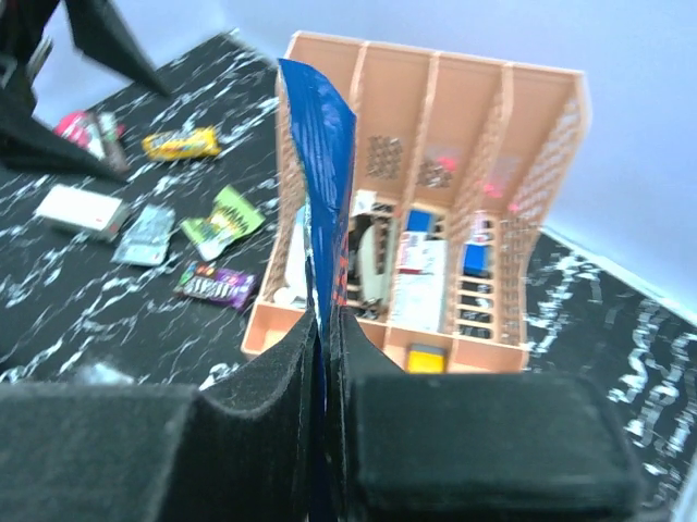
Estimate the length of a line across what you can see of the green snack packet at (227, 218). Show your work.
Physical size ~ 10.6 cm
Edge pixels: (195, 245), (248, 202)
Apparent size = sqrt((248 - 195)**2 + (245 - 202)**2) = 68 px
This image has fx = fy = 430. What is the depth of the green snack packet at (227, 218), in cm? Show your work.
Depth = focal length * physical size / apparent size = 430 * 10.6 / 68 = 67.0 cm
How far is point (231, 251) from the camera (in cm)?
65.5
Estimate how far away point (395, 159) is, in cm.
62.8
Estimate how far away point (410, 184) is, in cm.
53.6
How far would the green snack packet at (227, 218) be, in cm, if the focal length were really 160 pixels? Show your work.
Depth = focal length * physical size / apparent size = 160 * 10.6 / 68 = 24.9 cm
